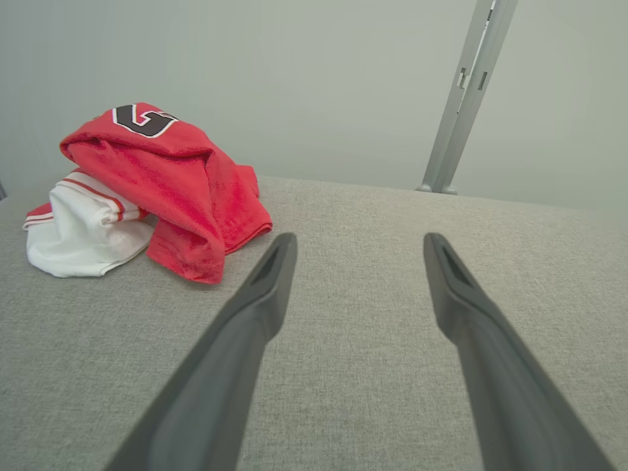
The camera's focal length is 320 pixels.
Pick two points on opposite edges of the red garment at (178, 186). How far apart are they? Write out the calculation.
Actual span ≈ 16.5 cm
Edges: (113, 109), (233, 251)
Span in pixels = √((233 - 113)² + (251 - 109)²) = 186 px
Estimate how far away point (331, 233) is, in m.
0.318
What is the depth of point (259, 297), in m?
0.077
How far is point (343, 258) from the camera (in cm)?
28.9
